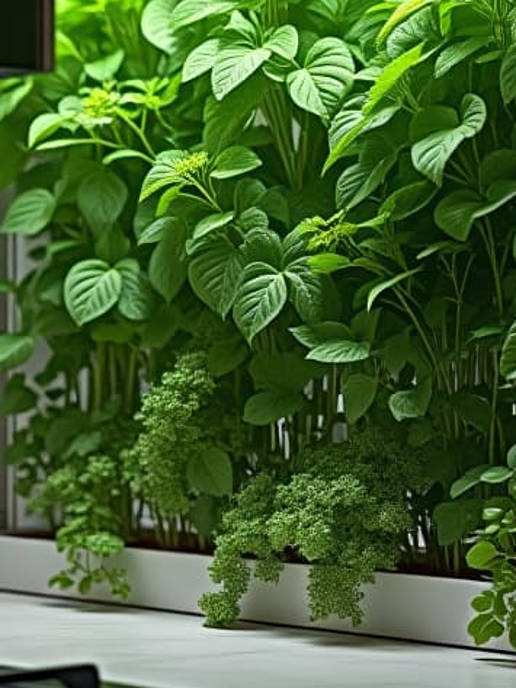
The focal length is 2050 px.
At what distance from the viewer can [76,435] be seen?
2.47 metres

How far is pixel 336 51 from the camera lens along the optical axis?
2176 millimetres

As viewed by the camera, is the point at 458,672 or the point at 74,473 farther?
the point at 74,473

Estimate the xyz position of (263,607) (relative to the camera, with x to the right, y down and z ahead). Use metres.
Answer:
(0.01, 0.29, 2.25)

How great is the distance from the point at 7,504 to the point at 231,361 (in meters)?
0.53

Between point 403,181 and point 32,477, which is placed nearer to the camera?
point 403,181

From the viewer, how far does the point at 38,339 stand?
2608 millimetres

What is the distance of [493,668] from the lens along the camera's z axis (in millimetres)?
1934

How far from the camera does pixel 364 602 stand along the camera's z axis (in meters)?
2.15

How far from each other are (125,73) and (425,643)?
0.81 metres

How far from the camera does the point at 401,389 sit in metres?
2.21

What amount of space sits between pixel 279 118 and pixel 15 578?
2.26 ft

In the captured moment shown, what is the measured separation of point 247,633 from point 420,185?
518 mm

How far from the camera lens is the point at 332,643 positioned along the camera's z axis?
2.10 meters

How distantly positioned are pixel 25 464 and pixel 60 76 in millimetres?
482

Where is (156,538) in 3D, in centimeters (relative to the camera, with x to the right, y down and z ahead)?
(-12, 23, 246)

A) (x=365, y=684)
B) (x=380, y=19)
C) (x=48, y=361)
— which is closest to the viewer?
(x=365, y=684)

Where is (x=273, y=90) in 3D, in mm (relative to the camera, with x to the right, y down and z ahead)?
(18, -279, 2258)

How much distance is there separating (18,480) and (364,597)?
2.01 feet

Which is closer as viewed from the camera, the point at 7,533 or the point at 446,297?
the point at 446,297

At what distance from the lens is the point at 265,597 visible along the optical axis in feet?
7.37

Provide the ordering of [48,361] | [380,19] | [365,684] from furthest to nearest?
1. [48,361]
2. [380,19]
3. [365,684]

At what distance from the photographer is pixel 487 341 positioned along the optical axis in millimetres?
2042
